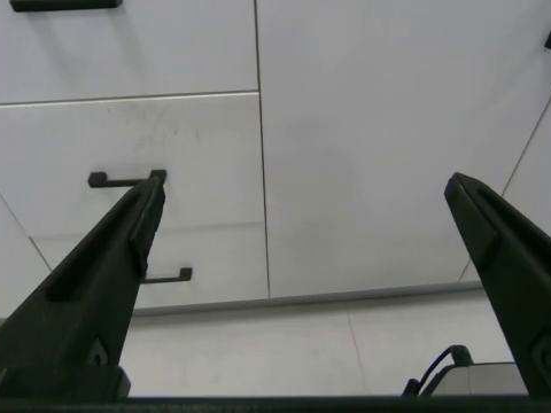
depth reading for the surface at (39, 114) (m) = 0.467
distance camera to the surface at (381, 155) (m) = 0.541
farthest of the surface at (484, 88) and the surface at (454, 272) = surface at (454, 272)
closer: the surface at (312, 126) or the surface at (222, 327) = surface at (312, 126)
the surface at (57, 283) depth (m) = 0.083
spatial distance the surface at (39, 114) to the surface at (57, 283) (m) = 0.472
